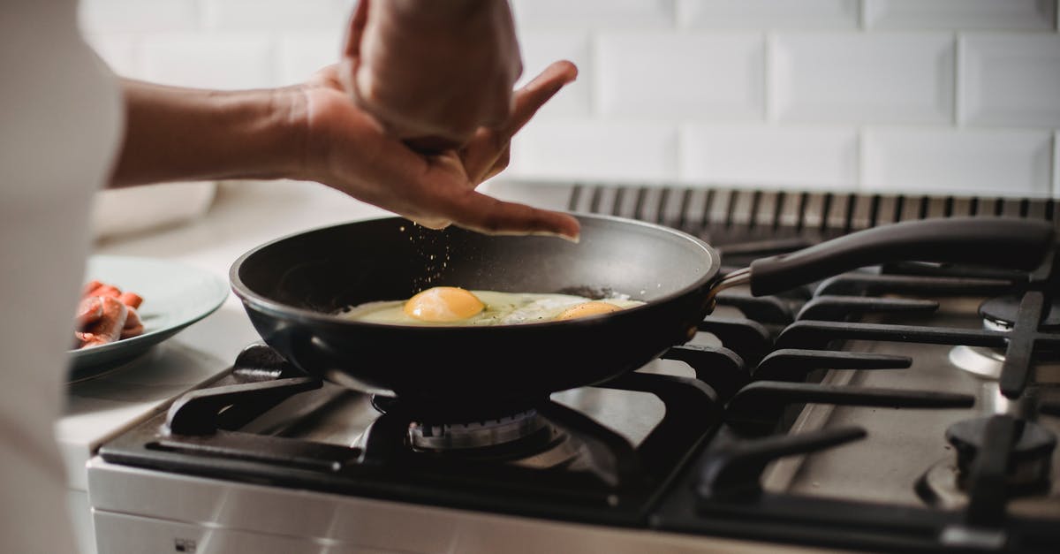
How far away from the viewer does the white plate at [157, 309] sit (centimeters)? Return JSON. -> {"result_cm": 107.1}
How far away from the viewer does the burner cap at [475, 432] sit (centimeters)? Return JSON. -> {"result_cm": 85.0}
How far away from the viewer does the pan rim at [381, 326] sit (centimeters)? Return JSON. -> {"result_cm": 76.8}
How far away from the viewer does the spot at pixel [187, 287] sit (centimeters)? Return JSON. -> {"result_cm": 109.8}
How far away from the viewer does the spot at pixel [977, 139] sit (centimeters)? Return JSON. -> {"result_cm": 116.0}
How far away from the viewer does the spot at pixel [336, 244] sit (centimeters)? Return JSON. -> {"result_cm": 99.0}
